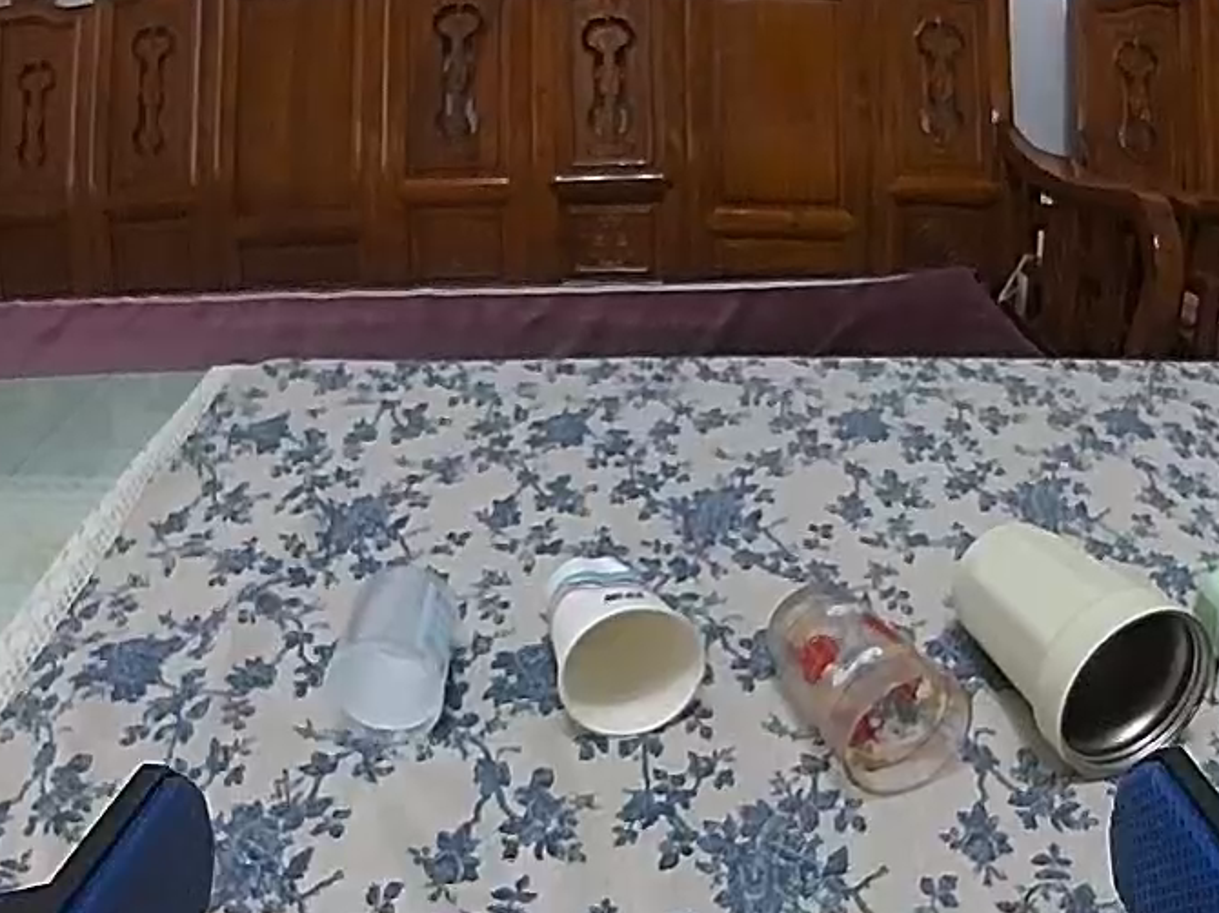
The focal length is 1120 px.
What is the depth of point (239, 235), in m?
1.596
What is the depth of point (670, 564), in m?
0.686
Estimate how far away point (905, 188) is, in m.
1.594
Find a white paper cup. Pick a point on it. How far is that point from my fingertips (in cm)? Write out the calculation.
Where the fingertips would meet: pixel (664, 742), depth ~ 13.1 cm
White paper cup: pixel (632, 664), depth ~ 53.1 cm
Forward = object depth - fingertip depth = 53.1 - 13.1 = 40.0 cm
Right of the fingertips ~ -1.6 cm
Down from the fingertips ~ 6.8 cm
Distance = sqrt(forward**2 + right**2 + down**2) = sqrt(40.0**2 + (-1.6)**2 + 6.8**2) = 40.6 cm
